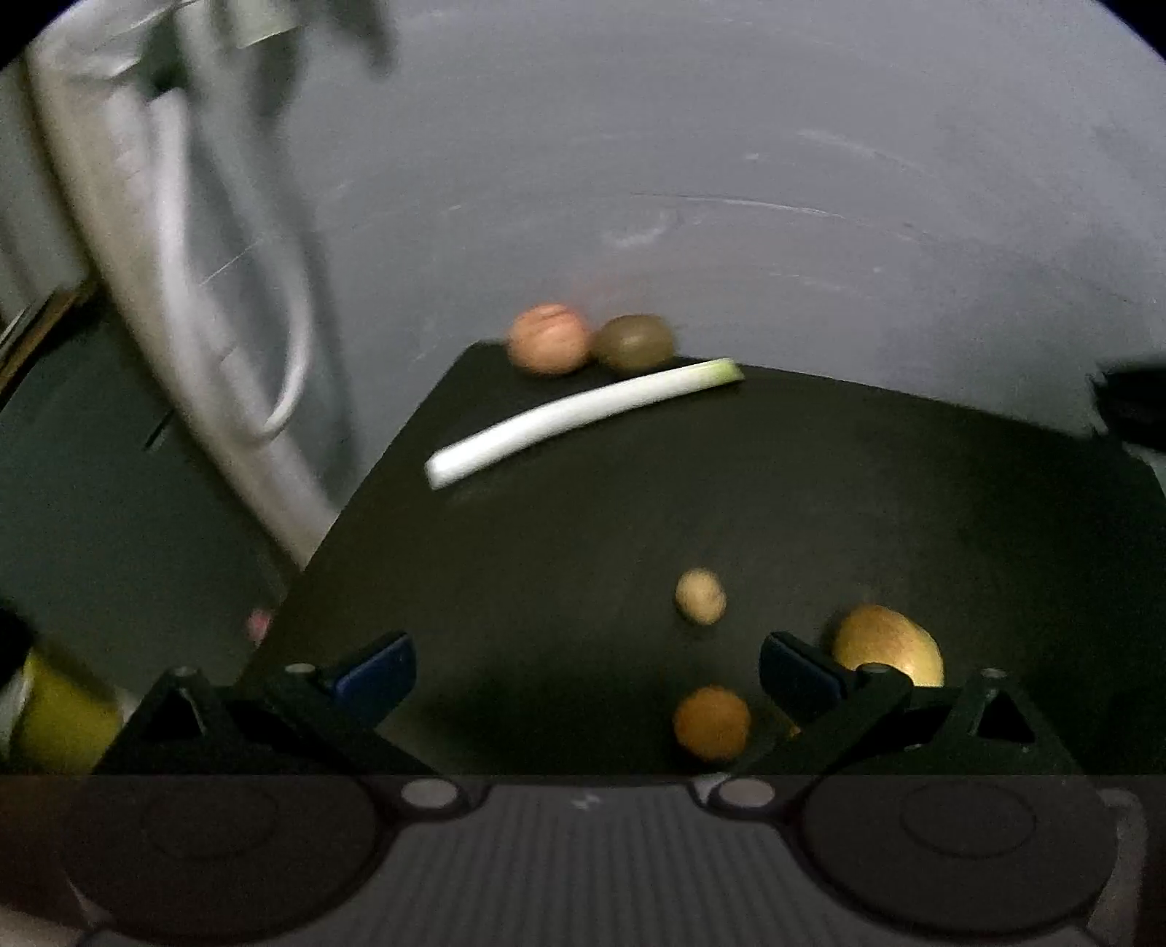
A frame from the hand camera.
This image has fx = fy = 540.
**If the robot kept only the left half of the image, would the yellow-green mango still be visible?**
No

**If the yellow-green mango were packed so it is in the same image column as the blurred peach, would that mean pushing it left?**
Yes

